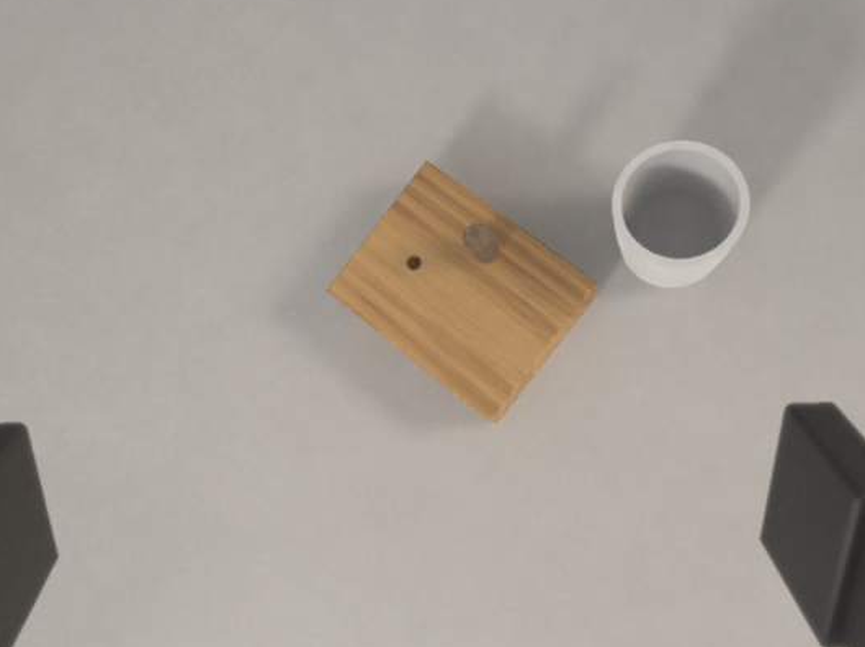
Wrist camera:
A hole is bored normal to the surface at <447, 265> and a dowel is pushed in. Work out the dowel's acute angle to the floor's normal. 0°.
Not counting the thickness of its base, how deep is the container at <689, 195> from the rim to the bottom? 35 millimetres.
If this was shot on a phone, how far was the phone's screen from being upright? 76°.
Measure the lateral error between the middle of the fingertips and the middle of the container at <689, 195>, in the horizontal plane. 79 millimetres.
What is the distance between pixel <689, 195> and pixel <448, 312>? 76 millimetres.
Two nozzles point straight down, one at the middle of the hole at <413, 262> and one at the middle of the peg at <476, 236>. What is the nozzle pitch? 21 millimetres.
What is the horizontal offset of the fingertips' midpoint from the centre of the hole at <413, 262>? 61 millimetres.
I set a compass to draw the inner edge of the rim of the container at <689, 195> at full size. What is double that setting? 28 millimetres.
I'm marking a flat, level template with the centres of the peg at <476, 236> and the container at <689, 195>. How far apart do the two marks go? 51 millimetres.
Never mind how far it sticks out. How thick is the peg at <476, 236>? 7 millimetres.
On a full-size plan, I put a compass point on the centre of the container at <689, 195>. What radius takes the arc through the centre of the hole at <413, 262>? 72 millimetres.
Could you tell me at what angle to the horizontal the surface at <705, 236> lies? 0°.
